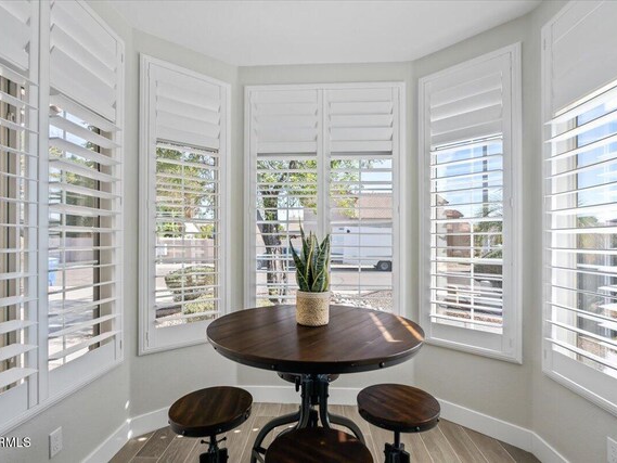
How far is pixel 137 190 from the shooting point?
7.96 ft

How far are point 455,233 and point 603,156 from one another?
95 cm

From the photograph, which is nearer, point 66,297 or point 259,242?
point 66,297

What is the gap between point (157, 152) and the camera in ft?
8.33

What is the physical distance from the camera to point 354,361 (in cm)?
133

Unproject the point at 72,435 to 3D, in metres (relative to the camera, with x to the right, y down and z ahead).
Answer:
(-1.27, 1.10, 1.83)

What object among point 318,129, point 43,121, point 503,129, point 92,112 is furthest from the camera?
point 318,129

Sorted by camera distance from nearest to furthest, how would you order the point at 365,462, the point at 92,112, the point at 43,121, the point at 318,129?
the point at 365,462, the point at 43,121, the point at 92,112, the point at 318,129

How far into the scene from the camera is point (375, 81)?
2907 millimetres

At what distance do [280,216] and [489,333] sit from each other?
69.8 inches

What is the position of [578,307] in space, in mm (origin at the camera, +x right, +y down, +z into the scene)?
(1551, 436, 2038)

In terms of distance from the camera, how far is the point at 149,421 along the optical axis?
2.43 m

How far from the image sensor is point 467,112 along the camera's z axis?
8.48 ft

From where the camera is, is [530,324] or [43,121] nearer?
[43,121]

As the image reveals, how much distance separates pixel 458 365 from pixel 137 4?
330 cm

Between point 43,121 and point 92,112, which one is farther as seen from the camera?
point 92,112

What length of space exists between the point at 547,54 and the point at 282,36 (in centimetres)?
171

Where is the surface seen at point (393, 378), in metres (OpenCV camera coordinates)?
(0.69, 1.20, 2.85)

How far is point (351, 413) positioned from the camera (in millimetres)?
2694

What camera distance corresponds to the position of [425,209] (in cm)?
277

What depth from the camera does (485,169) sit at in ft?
8.18

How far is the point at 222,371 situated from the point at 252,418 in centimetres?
42

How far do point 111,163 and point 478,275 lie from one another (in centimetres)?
255
